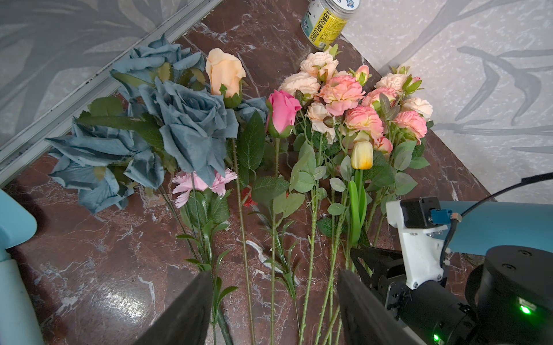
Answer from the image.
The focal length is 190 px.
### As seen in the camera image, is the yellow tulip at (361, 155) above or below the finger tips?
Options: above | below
above

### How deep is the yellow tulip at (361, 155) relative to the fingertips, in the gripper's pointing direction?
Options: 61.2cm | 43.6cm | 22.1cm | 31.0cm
22.1cm

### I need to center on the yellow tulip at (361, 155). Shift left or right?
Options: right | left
right

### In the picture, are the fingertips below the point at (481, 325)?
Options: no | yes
no

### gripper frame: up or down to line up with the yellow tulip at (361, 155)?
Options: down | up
down

